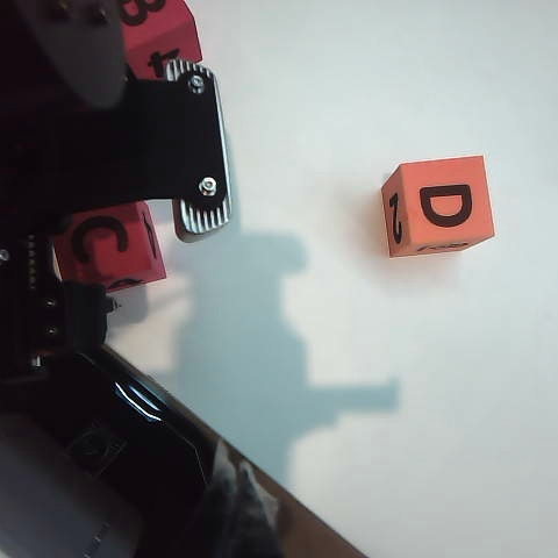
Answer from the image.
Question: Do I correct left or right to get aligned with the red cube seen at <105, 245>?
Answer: left

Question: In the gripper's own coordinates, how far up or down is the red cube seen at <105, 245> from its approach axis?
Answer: down by 62 mm

